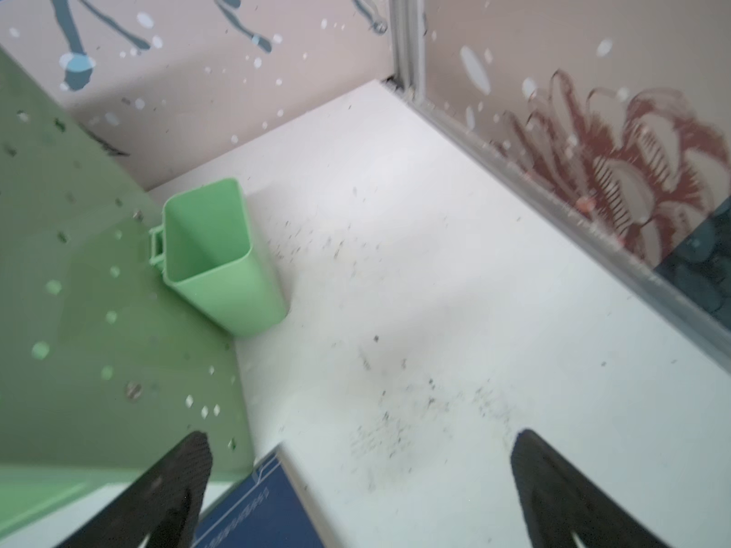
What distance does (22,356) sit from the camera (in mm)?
109

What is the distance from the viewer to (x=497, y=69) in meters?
0.356

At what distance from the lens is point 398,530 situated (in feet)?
0.674

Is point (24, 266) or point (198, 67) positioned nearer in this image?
point (24, 266)

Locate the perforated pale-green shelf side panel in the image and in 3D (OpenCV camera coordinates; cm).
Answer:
[43, 284], at (-13.7, 0.4, 12.8)

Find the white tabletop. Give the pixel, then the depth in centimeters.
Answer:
[471,293], 28.2 centimeters

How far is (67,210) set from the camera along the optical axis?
0.157 metres

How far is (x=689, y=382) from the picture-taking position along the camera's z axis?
0.223m

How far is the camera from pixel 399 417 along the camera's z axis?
0.786 feet

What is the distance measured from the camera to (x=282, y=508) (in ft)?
0.700

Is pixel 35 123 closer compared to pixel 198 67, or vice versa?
pixel 35 123

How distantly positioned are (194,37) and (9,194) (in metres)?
0.342

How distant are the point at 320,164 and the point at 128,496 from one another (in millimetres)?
386

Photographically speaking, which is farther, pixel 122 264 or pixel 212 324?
pixel 212 324

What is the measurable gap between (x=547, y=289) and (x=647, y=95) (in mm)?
157

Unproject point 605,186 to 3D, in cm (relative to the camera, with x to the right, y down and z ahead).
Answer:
(23.9, -8.2, 30.9)

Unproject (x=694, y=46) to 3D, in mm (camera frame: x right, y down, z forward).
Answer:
(217, -140, 204)

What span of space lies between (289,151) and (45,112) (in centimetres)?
28.0

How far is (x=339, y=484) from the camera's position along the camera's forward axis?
0.733ft
